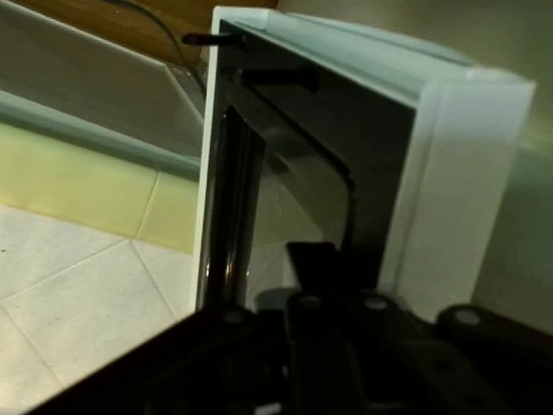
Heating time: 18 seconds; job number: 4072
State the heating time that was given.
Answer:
18 seconds
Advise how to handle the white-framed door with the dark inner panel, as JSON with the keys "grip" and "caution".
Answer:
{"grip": "hold the white outer edge and swing it gently", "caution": "avoid knocking the protruding black hooks or scratching the glossy panel"}
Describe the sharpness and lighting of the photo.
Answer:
Somewhat blurry, with dim, uneven light.
Could you tell me how far apart the point at column 9, row 95 and the black linkages at pixel column 80, row 411 really are in cm? Just the number.
Answer:
39.5
What's the camera depth reading for the black linkages at pixel column 80, row 411 in cm? Just the number.
Answer:
8.8
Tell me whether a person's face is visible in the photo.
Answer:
No, there is no person's face in view.
